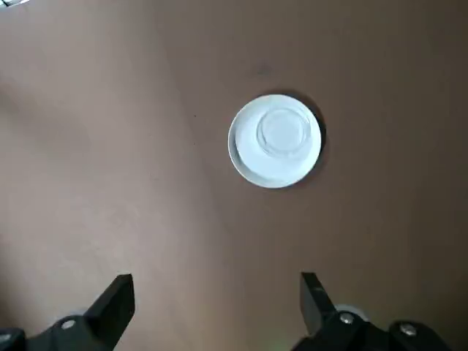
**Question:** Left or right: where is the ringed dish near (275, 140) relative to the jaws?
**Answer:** right

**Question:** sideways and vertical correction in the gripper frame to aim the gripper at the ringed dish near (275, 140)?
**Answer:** 8.9 cm right, 7.8 cm up

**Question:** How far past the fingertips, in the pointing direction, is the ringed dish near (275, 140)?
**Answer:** 43.3 cm

